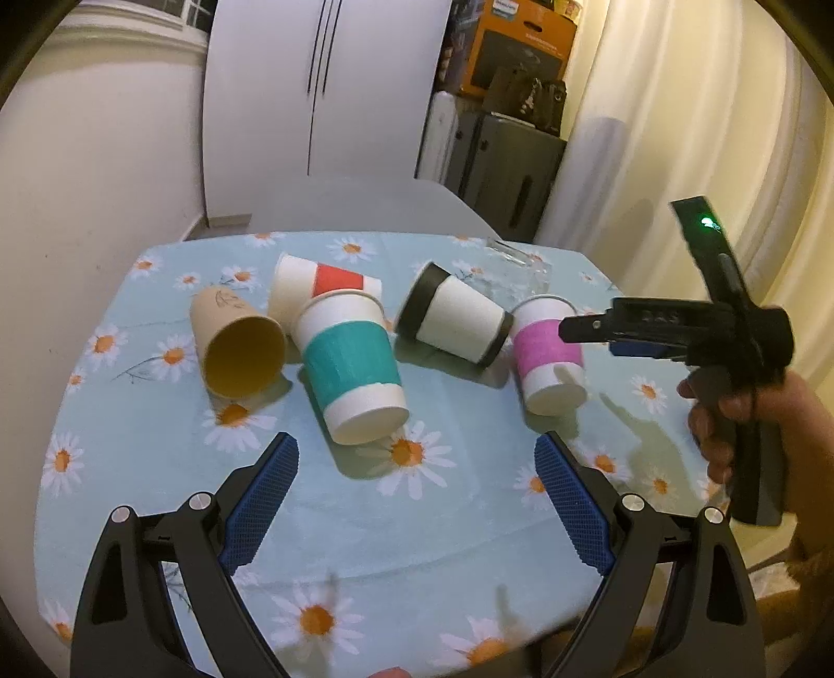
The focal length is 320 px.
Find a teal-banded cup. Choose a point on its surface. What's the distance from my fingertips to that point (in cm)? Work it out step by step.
Where the fingertips would meet: at (417, 432), depth ≈ 13.1 cm
Teal-banded cup: at (340, 335), depth ≈ 20.5 cm
Ahead = object depth − fingertip depth = 20.5 − 13.1 = 7.4 cm
Right of the fingertips ≈ -5.1 cm
Down from the fingertips ≈ -4.3 cm
Total distance = √(ahead² + right² + down²) = √(7.4² + (-5.1)² + (-4.3)²) = 10.0 cm
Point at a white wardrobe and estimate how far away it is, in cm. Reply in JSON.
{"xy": [317, 88], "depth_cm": 96.4}
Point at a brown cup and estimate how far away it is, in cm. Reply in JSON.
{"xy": [241, 344], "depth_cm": 21.7}
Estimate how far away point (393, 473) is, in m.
0.21
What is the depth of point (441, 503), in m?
0.20
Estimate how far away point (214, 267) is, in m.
0.33
